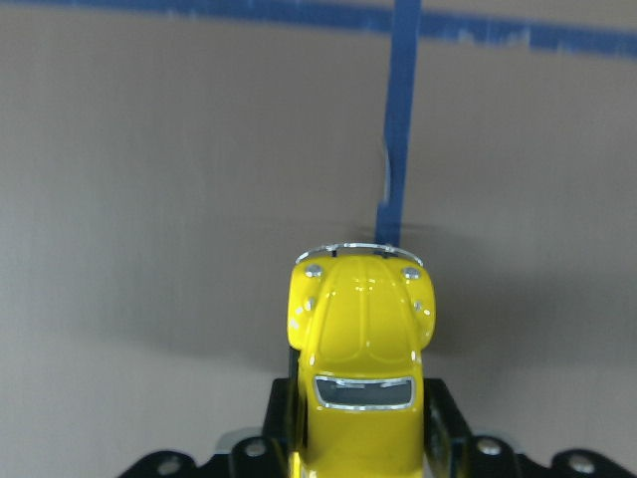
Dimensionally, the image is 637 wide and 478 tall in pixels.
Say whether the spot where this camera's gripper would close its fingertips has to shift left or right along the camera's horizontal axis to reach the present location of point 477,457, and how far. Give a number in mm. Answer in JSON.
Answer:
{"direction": "right", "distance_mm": 24}

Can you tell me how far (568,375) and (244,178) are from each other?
15.3 cm

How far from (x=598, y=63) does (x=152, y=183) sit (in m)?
0.178

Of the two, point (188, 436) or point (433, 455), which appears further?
point (188, 436)

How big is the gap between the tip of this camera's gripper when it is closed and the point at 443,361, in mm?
46

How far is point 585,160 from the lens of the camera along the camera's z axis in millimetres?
180

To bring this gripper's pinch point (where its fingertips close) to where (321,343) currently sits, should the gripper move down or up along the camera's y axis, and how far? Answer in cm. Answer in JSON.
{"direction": "up", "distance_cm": 2.8}

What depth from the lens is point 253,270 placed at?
0.182m

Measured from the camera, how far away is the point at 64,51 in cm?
17.3

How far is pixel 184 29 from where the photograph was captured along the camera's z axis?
17.3 centimetres

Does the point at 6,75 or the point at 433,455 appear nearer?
the point at 433,455

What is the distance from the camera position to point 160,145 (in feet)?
0.581

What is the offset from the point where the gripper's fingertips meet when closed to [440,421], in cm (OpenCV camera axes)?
(2.2, -0.6, -2.9)

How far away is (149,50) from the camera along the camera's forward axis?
174 millimetres

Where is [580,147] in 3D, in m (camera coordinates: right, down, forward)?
(0.101, -0.036, 0.180)

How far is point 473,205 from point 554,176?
3.4 cm

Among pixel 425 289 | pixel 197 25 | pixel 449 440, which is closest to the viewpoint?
pixel 449 440

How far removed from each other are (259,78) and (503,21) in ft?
0.311

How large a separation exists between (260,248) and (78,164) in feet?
0.252

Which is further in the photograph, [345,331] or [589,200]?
[589,200]

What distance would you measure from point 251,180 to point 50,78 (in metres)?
0.085

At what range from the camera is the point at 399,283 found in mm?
141

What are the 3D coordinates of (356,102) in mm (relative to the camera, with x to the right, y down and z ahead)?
(14, -53, 177)

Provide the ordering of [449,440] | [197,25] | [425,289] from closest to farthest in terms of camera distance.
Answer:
[449,440]
[425,289]
[197,25]

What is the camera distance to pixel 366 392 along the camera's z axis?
0.418 feet

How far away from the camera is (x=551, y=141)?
179mm

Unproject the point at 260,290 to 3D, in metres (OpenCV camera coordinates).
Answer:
(-0.024, 0.020, 0.183)
